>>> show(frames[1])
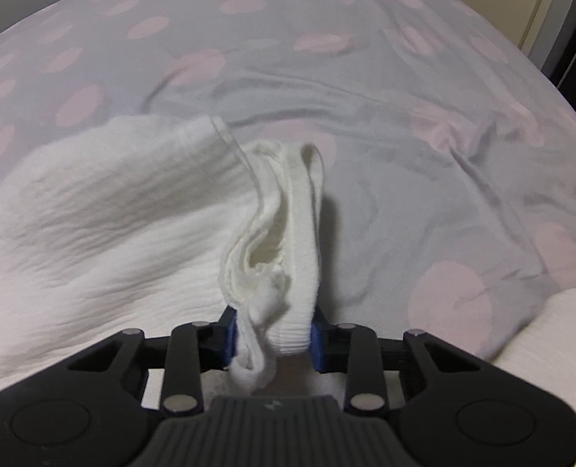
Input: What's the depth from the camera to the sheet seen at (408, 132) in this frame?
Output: ~0.270 m
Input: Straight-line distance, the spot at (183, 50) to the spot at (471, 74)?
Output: ~0.369 m
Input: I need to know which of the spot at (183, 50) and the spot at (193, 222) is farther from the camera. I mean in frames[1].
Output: the spot at (183, 50)
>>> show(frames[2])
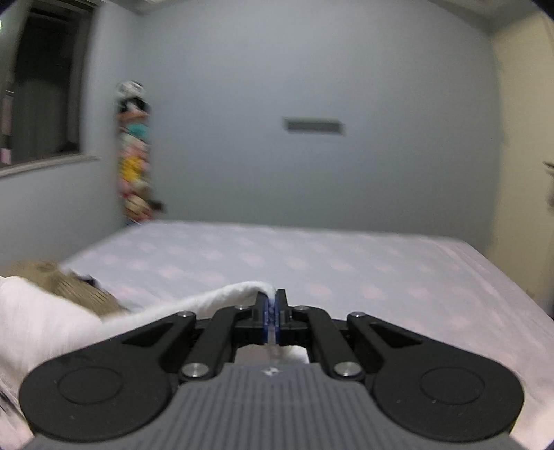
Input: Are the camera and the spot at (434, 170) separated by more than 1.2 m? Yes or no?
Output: yes
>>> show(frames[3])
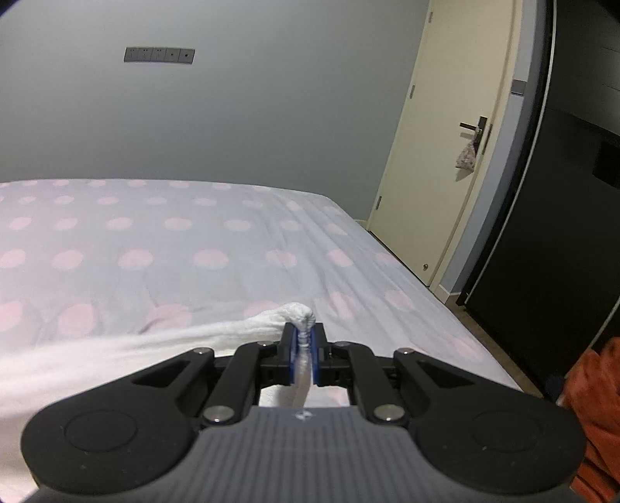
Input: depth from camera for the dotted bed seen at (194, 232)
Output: ~0.634 m
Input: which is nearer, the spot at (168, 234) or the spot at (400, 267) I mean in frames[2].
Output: the spot at (400, 267)
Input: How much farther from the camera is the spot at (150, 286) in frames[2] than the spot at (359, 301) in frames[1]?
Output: 0.500 m
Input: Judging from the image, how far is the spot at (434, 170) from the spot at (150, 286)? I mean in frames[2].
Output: ~2.015 m
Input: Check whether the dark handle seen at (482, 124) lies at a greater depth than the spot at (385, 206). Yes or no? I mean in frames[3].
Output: no
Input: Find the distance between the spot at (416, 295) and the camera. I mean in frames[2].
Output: ~0.667 m
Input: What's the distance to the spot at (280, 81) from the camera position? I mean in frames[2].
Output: ~1.773 m
